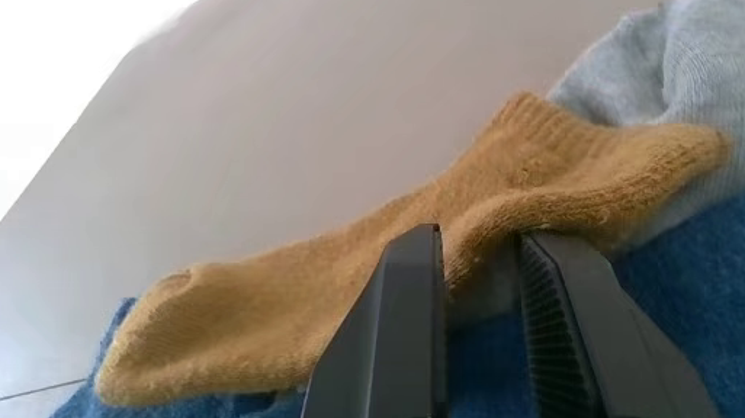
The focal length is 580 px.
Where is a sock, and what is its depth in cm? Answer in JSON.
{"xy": [249, 324], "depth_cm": 14.1}
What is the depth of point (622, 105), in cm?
14.3
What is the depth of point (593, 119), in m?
0.150
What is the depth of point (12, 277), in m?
0.353
